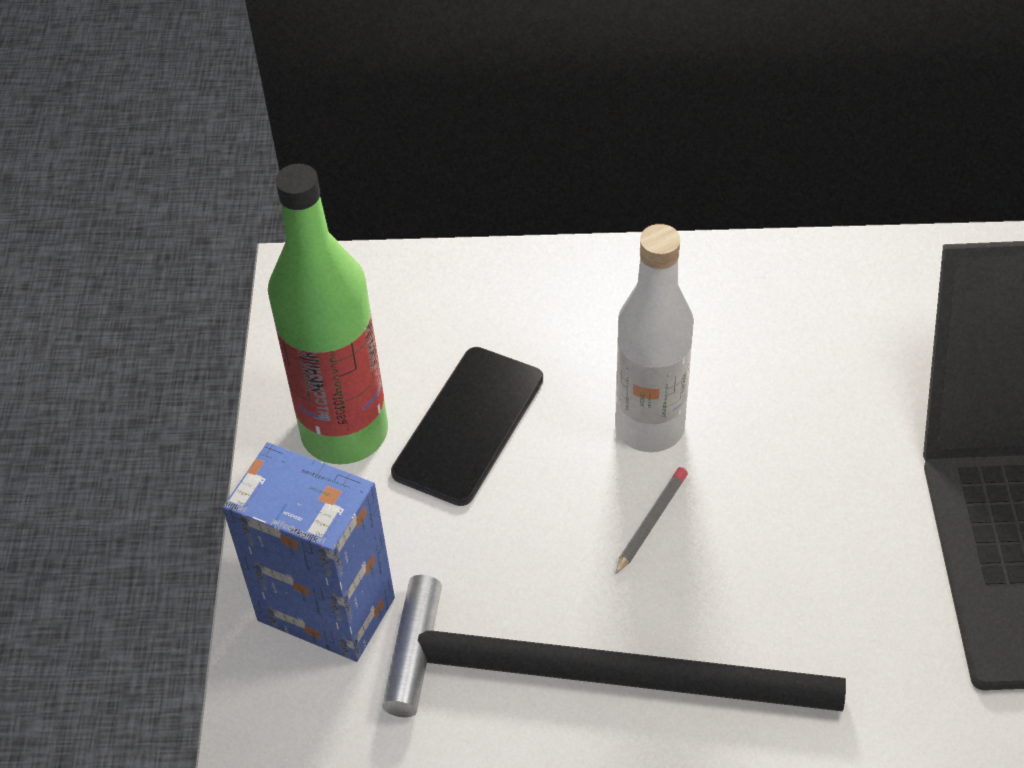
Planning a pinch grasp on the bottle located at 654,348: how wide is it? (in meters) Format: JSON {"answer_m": 0.06}
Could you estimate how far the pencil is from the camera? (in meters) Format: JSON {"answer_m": 1.34}
